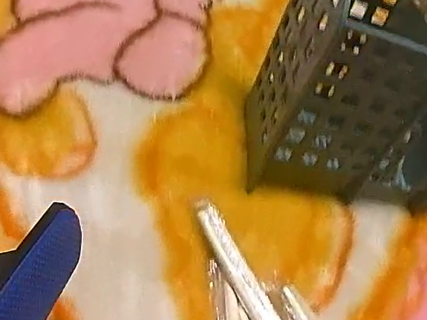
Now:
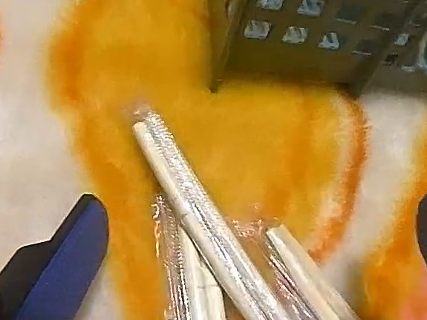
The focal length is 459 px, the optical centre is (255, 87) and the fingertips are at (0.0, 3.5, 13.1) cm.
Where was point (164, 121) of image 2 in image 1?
[218, 211]
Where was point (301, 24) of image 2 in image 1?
[313, 152]
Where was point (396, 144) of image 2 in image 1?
[375, 238]
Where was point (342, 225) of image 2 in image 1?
[333, 290]
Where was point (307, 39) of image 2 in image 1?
[316, 162]
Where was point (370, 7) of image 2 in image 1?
[362, 142]
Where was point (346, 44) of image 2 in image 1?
[343, 166]
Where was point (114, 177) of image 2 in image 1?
[183, 246]
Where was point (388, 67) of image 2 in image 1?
[372, 182]
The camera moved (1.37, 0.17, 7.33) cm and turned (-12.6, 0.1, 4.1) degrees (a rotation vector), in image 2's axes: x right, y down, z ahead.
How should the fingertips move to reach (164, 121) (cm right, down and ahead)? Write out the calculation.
In image 1: (218, 211)
Lens distortion: small
Corrected for the turn = (218, 211) rotated by (12.6, -0.1, -4.1) degrees = (224, 110)
Shift in x = 224 - 164 = 60 px
Pixels from centre = 224 - 255 = -31 px
Depth = (focal length * move right - pixels from centre * move ahead) / shift = (459 * 1.37 - (-31) * 7.33) / 60 = (628.83 - (-227.23)) / 60 = 856.06 / 60 = 14.3 cm
Right of the camera = (x - centre x) * depth / focal length = (164 - 255) * 14.3 / 459 = -2.8 cm
Down from the camera = (y - centre y) * depth / focal length = (121 - 87) * 14.3 / 459 = 1.1 cm
From the fingertips = (right, down, depth) - fingertips = (-2.8, 1.1, 14.3) - (0.0, 3.5, 13.1) = (-2.8, -2.4, 1.2) cm
Between the fingers? no
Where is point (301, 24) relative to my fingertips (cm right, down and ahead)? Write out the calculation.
In image 1: (313, 152)
Lens distortion: too large to triangulate
Estimated depth: about 15.4 cm
Right of the camera = (x - centre x) * depth / focal length = (301 - 255) * 15.4 / 459 = 1.5 cm
Down from the camera = (y - centre y) * depth / focal length = (24 - 87) * 15.4 / 459 = -2.1 cm
From the fingertips = (right, down, depth) - fingertips = (1.5, -2.1, 15.4) - (0.0, 3.5, 13.1) = (1.5, -5.6, 2.3) cm
Between the fingers? no
